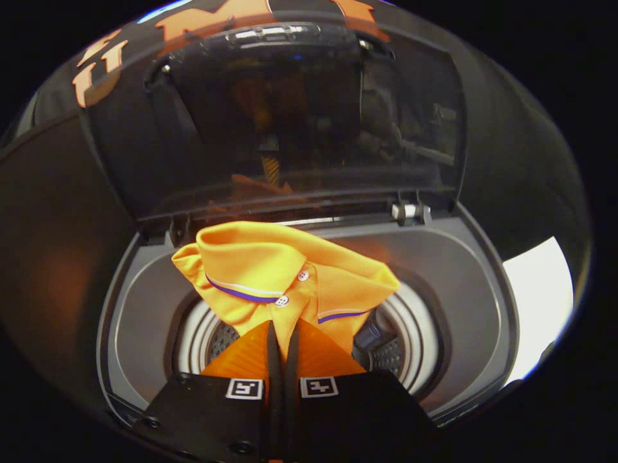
closest to cam between the point at [387, 181] and the point at [252, 319]?
the point at [252, 319]

Compute the depth of the glossy dark lid at [277, 122] in camera coordinates. A rough figure will do.
roughly 19 centimetres

Let me check the distance from the glossy dark lid at [277, 122] to the point at [321, 174]. A rough figure will do.
roughly 8 centimetres

The point at [369, 226] — depth? A rough figure will do.
roughly 22 centimetres

What depth does the camera see the point at [161, 324] at? A rough figure will do.
roughly 15 centimetres

Is the point at [348, 159] nearer than 9.2 centimetres to the camera or not? Answer yes or no.
no

what is distance of the point at [321, 174] to the camera
A rough figure will do.
roughly 22 centimetres

How far off is the point at [152, 129] from the point at [252, 319]? A rough figure will do.
roughly 25 centimetres

